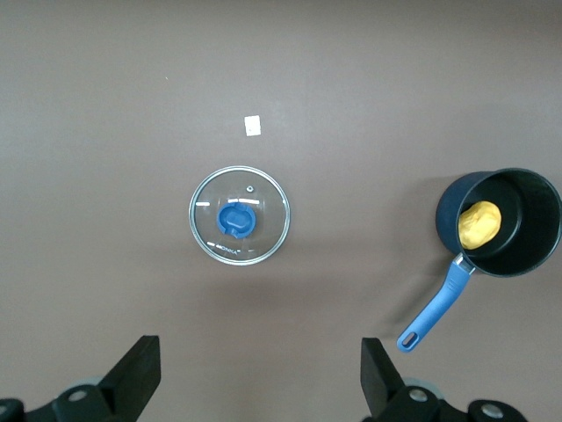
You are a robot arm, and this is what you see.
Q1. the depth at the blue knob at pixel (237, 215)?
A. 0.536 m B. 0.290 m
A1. A

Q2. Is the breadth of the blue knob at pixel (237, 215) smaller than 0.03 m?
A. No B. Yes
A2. A

